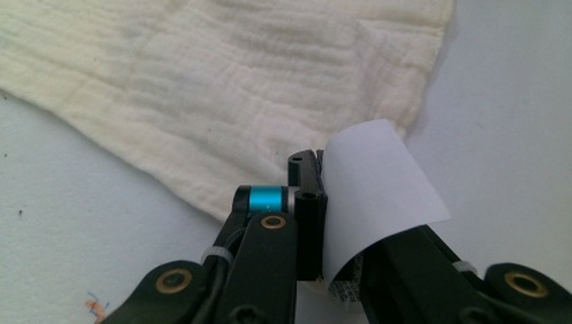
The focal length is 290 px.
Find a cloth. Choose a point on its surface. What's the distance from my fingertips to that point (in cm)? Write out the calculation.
Where the fingertips would meet: at (311, 181), depth ≈ 11.4 cm
Cloth: at (213, 85), depth ≈ 14.4 cm
Ahead = object depth − fingertip depth = 14.4 − 11.4 = 3.0 cm
Right of the fingertips ≈ -4.5 cm
Down from the fingertips ≈ -4.5 cm
Total distance = √(ahead² + right² + down²) = √(3.0² + (-4.5)² + (-4.5)²) = 7.0 cm
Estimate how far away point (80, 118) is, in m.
0.138
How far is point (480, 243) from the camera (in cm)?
10.8
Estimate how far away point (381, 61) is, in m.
0.149
